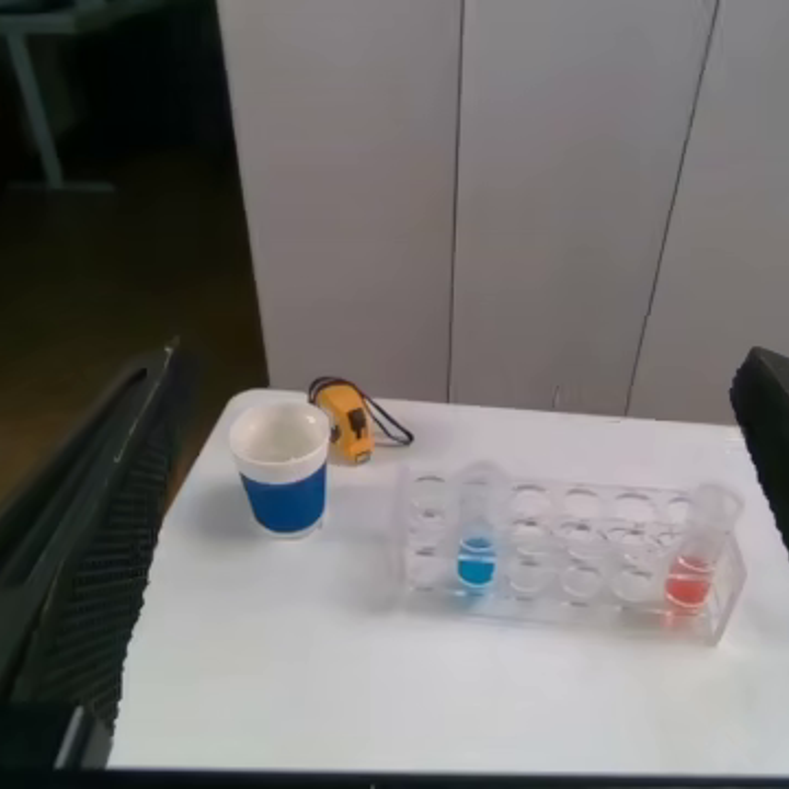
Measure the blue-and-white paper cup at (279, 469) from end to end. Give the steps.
Physical size ≈ 10.3 cm
Edges: (279, 404), (279, 533)
Size in pixels = 533 − 404 = 129 px
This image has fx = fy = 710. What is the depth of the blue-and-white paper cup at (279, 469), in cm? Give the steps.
Distance = focal length × physical size ÷ size in pixels = 710 × 10.3 ÷ 129 = 56.7 cm
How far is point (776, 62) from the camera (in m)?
1.051
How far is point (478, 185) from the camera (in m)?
1.315
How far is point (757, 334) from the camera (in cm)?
123.8
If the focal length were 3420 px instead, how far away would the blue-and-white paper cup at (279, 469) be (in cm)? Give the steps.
Distance = focal length × physical size ÷ size in pixels = 3420 × 10.3 ÷ 129 = 273.1 cm
